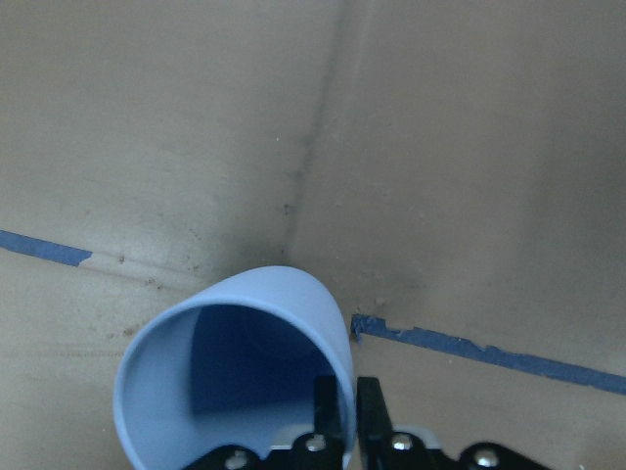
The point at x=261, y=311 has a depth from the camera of 10 in.
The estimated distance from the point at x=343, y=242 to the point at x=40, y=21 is 8 in.
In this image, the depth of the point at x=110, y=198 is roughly 10 in.
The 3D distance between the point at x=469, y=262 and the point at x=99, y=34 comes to 9 in.
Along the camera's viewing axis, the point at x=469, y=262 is 10 in out.
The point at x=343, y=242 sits 10 in from the camera.
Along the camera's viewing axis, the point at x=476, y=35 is 10 in out.
